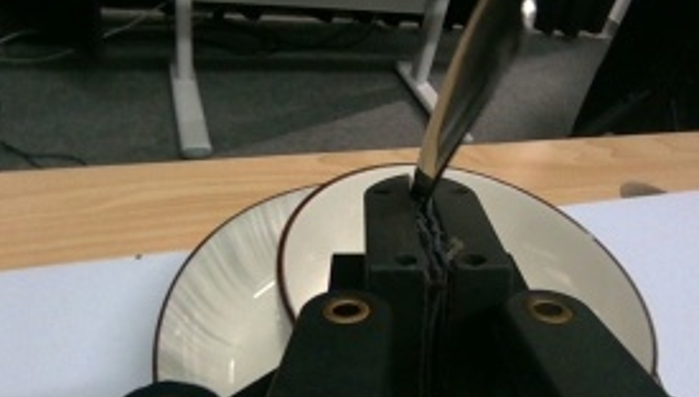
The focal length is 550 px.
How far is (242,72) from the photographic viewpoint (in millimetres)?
1770

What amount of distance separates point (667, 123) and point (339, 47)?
115.3 centimetres

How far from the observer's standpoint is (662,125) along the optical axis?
52.35 inches

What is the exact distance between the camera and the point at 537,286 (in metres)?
0.201

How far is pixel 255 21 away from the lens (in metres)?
2.094

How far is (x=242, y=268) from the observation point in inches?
8.90

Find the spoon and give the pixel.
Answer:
(474,67)

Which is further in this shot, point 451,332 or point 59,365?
point 59,365

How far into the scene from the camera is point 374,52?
6.763 feet

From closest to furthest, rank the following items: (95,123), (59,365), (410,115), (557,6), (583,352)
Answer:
(583,352) → (59,365) → (95,123) → (410,115) → (557,6)

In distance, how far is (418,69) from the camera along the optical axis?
1.785 metres

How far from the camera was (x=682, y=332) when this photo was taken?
0.873ft

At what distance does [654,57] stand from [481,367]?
146.4 cm

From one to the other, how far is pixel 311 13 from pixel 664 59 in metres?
1.281

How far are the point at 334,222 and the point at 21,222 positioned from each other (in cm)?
18.3

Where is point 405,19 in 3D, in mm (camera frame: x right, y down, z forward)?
(227, -722, 2230)

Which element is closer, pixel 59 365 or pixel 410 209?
pixel 410 209

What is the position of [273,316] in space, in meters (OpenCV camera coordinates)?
(-0.030, 0.047, 0.221)
